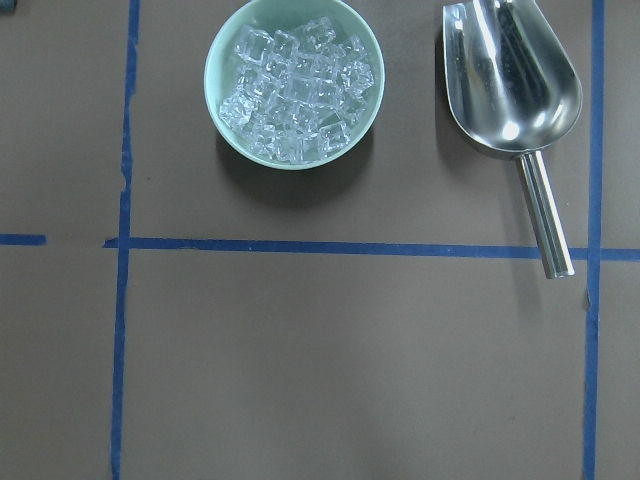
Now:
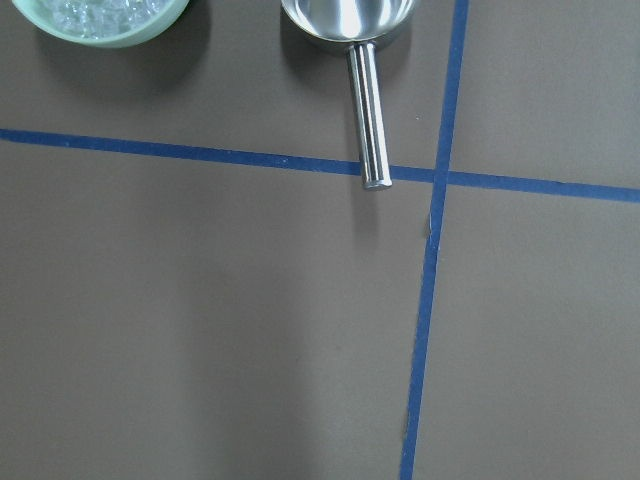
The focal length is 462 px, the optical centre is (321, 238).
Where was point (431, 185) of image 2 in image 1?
[586, 262]
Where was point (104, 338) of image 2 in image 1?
[292, 423]
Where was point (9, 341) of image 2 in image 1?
[203, 432]
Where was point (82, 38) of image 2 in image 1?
[286, 165]
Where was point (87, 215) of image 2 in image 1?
[271, 311]
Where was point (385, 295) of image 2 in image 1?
[552, 366]
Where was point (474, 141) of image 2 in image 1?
[621, 220]
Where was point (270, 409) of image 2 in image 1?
out of view
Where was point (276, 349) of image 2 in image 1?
[454, 423]
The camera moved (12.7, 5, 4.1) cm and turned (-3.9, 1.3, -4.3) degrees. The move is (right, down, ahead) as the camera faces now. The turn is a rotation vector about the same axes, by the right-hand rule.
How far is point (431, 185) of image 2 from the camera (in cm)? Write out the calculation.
Match in image 1: (586, 262)
Lens distortion: small
Corrected for the turn = (586, 262) rotated by (3.9, -1.3, 4.3) degrees = (570, 250)
Shift in x = 570 - 431 = 139 px
Pixels from centre = 570 - 321 = 249 px
Depth = (focal length * move right - pixels from centre * move ahead) / shift = (462 * 12.7 - 249 * 4.1) / 139 = (5867.4 - 1020.9) / 139 = 4846.5 / 139 = 34.9 cm
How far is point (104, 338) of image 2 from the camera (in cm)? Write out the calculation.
Match in image 1: (292, 423)
Lens distortion: small
Corrected for the turn = (292, 423) rotated by (3.9, -1.3, 4.3) degrees = (270, 385)
Shift in x = 270 - 104 = 166 px
Pixels from centre = 270 - 321 = -51 px
Depth = (focal length * move right - pixels from centre * move ahead) / shift = (462 * 12.7 - (-51) * 4.1) / 166 = (5867.4 - (-209.1)) / 166 = 6076.5 / 166 = 36.6 cm
